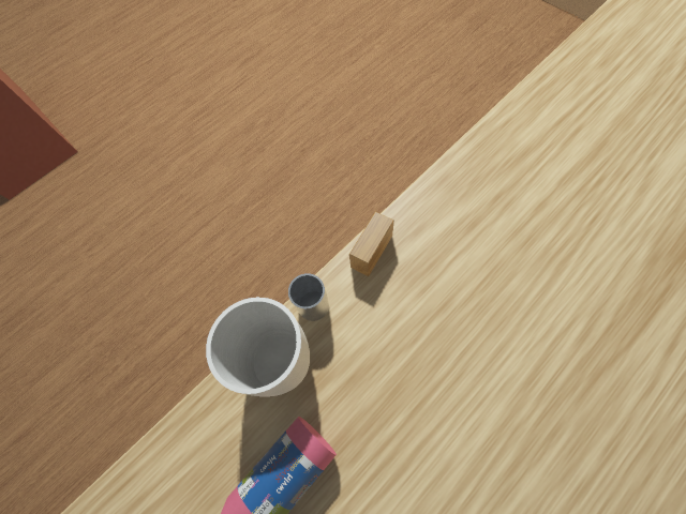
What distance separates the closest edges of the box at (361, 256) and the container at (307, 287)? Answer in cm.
3.9 cm
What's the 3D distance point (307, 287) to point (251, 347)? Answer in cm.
7.7 cm
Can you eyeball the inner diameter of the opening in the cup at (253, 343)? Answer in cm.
6.5 cm
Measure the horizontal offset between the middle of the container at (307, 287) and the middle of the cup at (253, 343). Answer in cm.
6.4 cm
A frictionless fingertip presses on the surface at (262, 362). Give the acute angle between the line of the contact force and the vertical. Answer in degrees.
0°
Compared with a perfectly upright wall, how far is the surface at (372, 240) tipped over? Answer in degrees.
89°
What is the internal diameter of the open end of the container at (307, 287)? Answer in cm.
3.0 cm
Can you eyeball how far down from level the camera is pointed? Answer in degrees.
67°
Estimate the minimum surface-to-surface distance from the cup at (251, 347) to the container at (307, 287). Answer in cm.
1.2 cm
